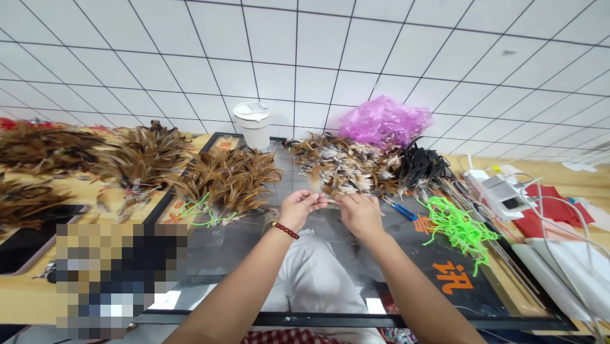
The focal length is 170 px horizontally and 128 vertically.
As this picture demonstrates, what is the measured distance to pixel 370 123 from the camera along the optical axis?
1.329 feet

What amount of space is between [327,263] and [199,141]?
2.022ft

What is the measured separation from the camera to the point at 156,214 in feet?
1.21

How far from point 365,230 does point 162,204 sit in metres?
0.44

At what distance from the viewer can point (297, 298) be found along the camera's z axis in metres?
0.37

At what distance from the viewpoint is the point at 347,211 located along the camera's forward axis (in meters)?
0.33

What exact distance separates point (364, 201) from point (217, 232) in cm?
109.4

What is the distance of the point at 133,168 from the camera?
405 millimetres

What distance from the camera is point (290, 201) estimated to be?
0.34 m

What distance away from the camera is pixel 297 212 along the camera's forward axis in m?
0.32

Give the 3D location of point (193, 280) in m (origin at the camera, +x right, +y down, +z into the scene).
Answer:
(-0.192, 0.248, 0.278)

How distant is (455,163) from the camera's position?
2.015 ft

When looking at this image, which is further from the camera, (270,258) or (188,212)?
(188,212)

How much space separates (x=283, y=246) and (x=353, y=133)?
39.7cm

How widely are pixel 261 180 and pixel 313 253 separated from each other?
28.4 centimetres

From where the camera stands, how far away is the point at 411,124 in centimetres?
49.9

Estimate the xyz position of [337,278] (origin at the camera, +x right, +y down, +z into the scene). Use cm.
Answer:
(7.9, 33.9, 38.1)

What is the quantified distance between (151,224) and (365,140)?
0.56m

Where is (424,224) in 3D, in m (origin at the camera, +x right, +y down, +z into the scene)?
(0.292, 0.171, 0.395)
